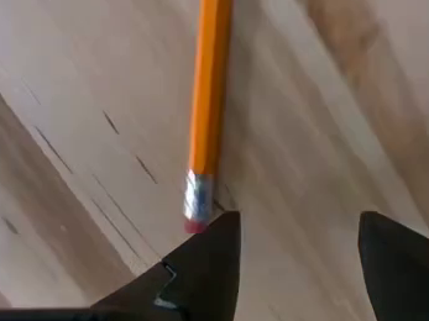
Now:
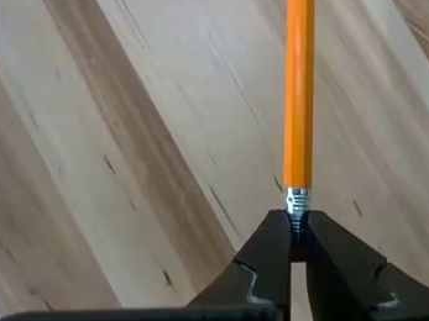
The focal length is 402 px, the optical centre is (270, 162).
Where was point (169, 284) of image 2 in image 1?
[12, 230]
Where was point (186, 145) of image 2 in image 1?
[0, 80]
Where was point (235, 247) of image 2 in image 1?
[74, 191]
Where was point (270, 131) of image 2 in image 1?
[92, 59]
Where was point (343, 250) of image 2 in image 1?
on the gripper
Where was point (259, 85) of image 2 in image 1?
[71, 3]
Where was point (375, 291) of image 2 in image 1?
on the gripper
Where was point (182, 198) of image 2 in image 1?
[8, 140]
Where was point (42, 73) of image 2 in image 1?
out of view
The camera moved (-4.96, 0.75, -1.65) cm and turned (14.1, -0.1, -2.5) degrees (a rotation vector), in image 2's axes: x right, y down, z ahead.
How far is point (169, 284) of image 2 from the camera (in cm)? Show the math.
Same point in image 1: (12, 230)
Lens distortion: small
With the camera's turn undone = (12, 230) rotated by (-14.1, 0.1, 2.5) degrees = (-11, 326)
Shift in x = -11 - 169 = -180 px
Pixels from centre = -11 - 270 = -281 px
Depth = (focal length · move right - pixels from centre · move ahead) / shift = (402 · (-4.96) - (-281) · (-1.65)) / (-180) = (-1993.92 - 463.65) / (-180) = -2457.57 / (-180) = 13.7 cm
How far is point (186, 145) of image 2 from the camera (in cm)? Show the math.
Same point in image 1: (0, 80)
Lens distortion: small
With the camera's turn undone = (0, 80) rotated by (-14.1, 0.1, 2.5) degrees = (9, 169)
Shift in x = 9 - 186 = -177 px
Pixels from centre = 9 - 270 = -261 px
Depth = (focal length · move right - pixels from centre · move ahead) / shift = (402 · (-4.96) - (-261) · (-1.65)) / (-177) = (-1993.92 - 430.65) / (-177) = -2424.57 / (-177) = 13.7 cm
